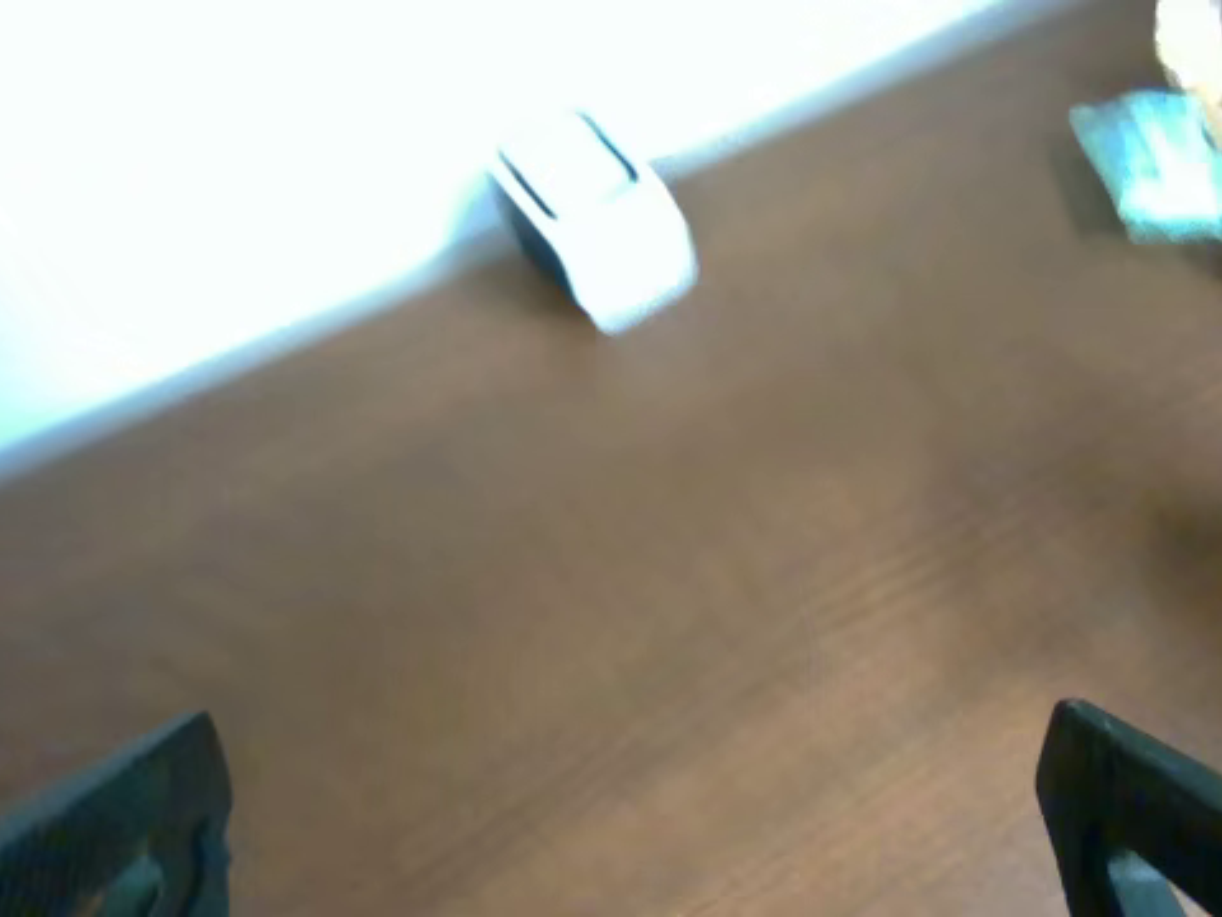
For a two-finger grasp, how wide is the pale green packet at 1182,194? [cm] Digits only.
7.0
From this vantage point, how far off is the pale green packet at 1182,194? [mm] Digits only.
521
